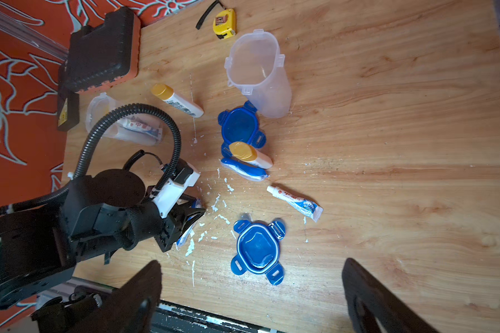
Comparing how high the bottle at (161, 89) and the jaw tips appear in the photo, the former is higher.
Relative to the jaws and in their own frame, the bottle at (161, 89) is 17 centimeters to the left, 5 centimeters up and 31 centimeters forward.
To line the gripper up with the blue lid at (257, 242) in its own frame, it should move 1 centimeter to the right and 21 centimeters down.
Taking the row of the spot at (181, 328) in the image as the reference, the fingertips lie above it.
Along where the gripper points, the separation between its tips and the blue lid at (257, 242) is 20 centimeters.
